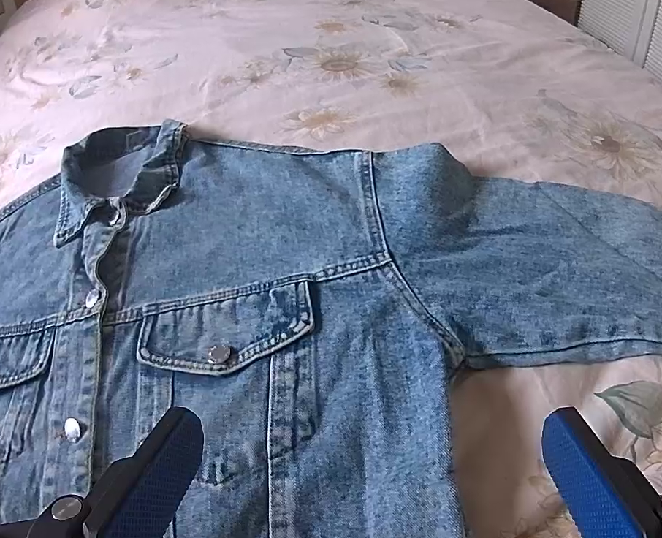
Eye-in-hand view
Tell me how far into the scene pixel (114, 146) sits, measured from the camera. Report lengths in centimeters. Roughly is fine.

Roughly 50 cm from the viewpoint.

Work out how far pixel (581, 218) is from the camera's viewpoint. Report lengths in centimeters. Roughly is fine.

Approximately 36 cm.

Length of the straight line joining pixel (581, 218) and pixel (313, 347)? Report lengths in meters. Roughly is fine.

It's about 0.26 m.

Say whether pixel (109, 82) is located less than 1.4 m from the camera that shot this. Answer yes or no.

Yes

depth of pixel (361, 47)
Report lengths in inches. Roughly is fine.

It's about 26 in away.

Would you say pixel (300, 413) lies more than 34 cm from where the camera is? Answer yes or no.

No

